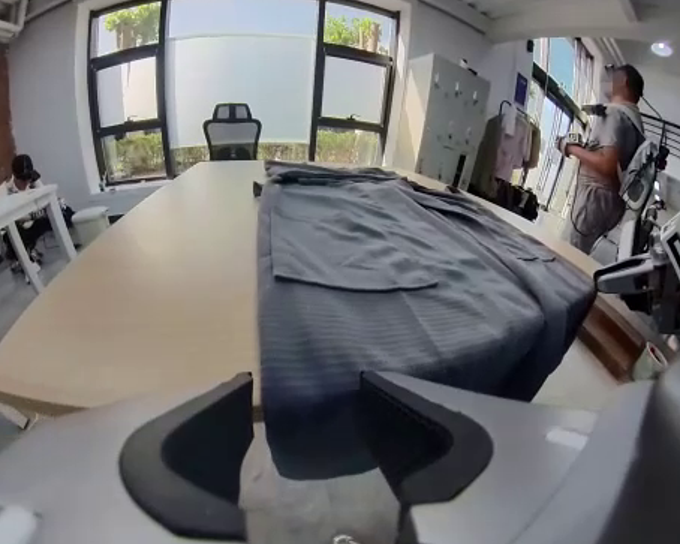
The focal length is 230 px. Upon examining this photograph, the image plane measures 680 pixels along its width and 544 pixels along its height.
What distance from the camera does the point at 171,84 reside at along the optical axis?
1.53 meters

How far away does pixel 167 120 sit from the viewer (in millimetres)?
1697

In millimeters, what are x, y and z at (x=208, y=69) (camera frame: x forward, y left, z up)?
(1618, 1289, 2159)

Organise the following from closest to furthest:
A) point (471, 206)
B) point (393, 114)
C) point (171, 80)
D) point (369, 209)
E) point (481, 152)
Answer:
point (369, 209) < point (471, 206) < point (171, 80) < point (393, 114) < point (481, 152)

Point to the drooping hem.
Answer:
(321, 397)

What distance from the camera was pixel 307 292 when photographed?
15.8 cm

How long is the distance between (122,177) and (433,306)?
3.32 meters

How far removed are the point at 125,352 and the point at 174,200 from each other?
1.163 feet

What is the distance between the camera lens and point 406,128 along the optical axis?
7.253 feet

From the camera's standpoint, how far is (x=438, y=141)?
6.935 ft

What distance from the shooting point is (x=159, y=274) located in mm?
168

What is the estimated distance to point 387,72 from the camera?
217.6 cm

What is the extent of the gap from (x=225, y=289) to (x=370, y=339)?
0.12 meters

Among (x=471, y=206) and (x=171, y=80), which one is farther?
(x=171, y=80)

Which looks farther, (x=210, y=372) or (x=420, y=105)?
(x=420, y=105)

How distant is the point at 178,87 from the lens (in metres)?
1.60

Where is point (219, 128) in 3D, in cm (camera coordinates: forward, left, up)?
(159.8, 102.4, 128.6)

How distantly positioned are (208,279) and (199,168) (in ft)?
2.25
